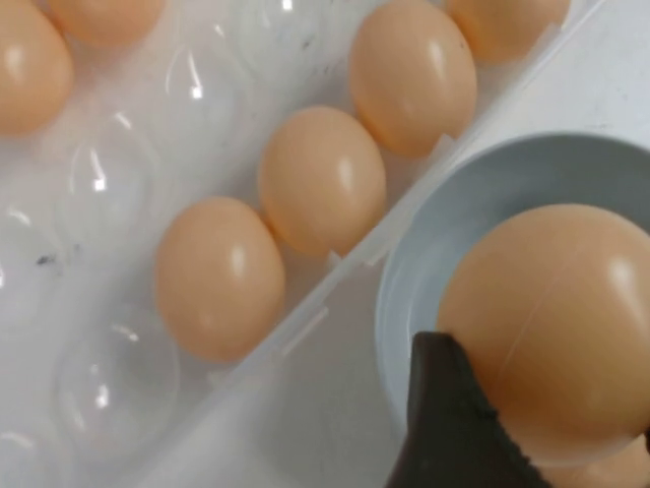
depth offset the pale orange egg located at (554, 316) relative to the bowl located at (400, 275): -4.4 in
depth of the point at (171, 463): 8.7 in
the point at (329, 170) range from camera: 8.0 in
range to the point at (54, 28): 9.2 in
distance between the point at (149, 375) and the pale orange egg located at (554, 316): 6.2 in
